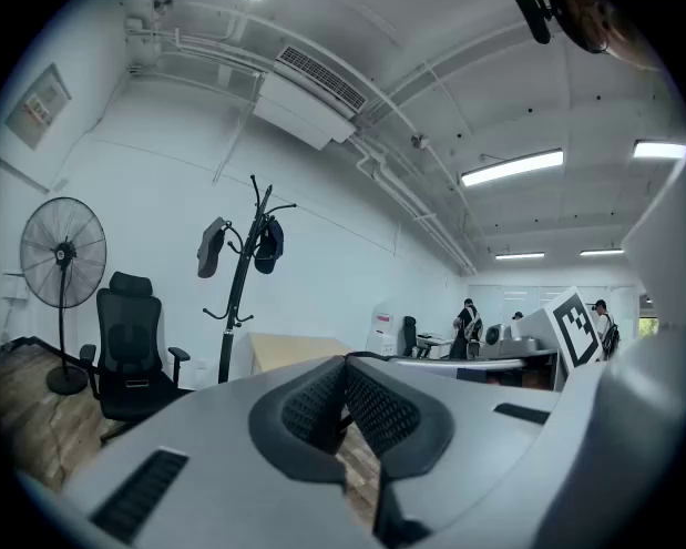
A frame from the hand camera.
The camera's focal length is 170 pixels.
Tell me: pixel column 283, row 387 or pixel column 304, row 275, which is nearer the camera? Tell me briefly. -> Pixel column 283, row 387, I think.
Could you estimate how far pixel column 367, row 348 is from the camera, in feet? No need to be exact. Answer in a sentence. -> Its depth is about 8 feet.
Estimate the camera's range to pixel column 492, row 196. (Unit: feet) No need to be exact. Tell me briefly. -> Roughly 9 feet from the viewpoint.
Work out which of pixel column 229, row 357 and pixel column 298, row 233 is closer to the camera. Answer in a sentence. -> It's pixel column 229, row 357.
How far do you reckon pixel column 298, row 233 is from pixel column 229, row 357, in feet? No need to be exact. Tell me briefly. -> Straight line: 5 feet.
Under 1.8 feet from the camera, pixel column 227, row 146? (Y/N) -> N
